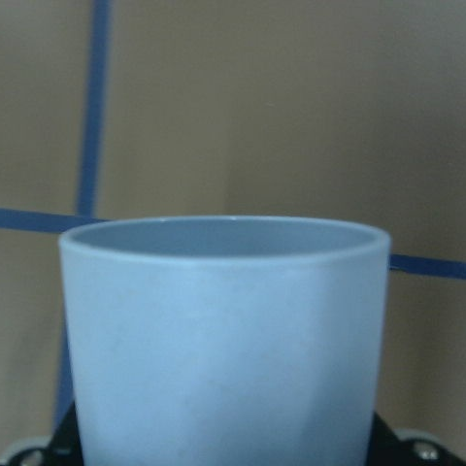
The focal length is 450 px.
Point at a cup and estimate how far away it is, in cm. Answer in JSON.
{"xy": [224, 334], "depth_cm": 10.9}
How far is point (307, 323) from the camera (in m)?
0.12
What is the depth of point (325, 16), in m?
0.26
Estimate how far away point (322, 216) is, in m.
0.26
